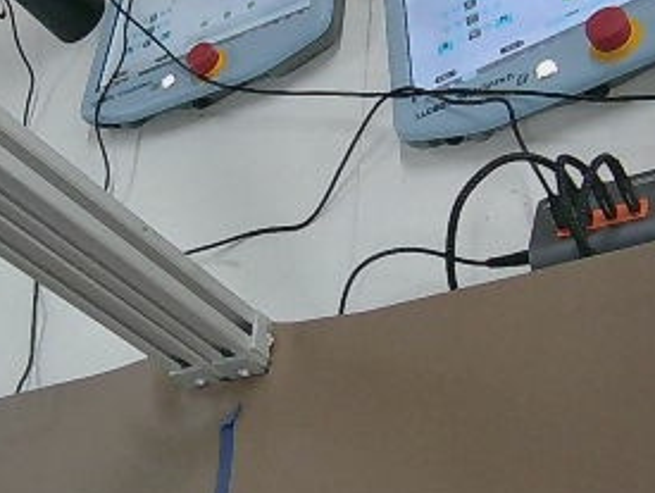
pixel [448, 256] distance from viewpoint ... 64.1 cm.
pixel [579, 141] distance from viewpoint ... 75.3 cm.
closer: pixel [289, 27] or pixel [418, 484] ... Pixel [418, 484].
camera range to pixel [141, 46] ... 107.9 cm.
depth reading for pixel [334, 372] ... 63.3 cm.
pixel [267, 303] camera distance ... 84.8 cm.
